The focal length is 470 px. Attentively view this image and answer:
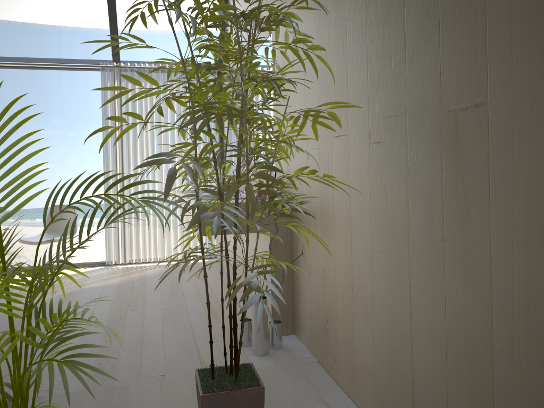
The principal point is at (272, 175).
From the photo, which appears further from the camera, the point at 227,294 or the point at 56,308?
the point at 56,308

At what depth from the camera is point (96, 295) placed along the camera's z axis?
3722mm

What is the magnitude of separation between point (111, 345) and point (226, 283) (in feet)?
4.83

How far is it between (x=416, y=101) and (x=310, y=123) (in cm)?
97

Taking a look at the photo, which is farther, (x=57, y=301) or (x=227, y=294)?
(x=57, y=301)

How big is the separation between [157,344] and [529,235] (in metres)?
2.16

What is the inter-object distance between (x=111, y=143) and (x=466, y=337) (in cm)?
431

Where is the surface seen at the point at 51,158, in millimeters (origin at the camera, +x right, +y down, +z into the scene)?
(-6645, -518, 14157)

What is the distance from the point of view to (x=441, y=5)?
1.27 meters

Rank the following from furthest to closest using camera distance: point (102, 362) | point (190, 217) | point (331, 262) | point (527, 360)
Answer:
point (190, 217)
point (102, 362)
point (331, 262)
point (527, 360)

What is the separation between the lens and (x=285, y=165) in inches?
111

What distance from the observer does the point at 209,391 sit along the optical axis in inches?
57.5

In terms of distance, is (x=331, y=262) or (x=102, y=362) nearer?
(x=331, y=262)

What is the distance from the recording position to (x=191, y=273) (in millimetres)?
4432

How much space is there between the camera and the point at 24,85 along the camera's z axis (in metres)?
13.9

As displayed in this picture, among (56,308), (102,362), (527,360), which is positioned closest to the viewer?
(527,360)

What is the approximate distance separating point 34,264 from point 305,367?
55.4 inches

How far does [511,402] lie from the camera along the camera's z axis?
3.46ft

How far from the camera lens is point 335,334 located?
2.09 m

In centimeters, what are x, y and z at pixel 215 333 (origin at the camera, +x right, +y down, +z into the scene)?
(-33, 93, 276)

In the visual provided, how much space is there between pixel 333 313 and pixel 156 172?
3.30 metres

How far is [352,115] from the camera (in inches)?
72.9

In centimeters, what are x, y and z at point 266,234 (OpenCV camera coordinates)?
(-1, 17, 134)
